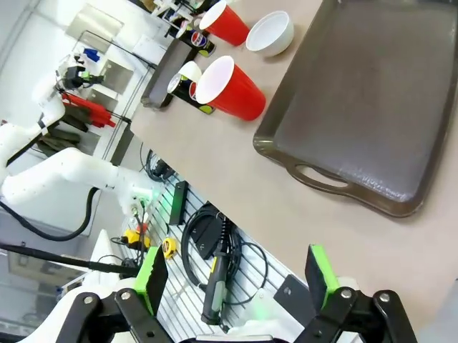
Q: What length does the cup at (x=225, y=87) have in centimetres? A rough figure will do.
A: Approx. 13 centimetres
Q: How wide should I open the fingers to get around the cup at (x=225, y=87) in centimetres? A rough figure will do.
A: Approx. 8 centimetres
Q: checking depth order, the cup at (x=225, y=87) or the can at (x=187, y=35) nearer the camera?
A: The cup
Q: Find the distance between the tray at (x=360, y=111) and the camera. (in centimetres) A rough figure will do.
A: Approx. 32 centimetres
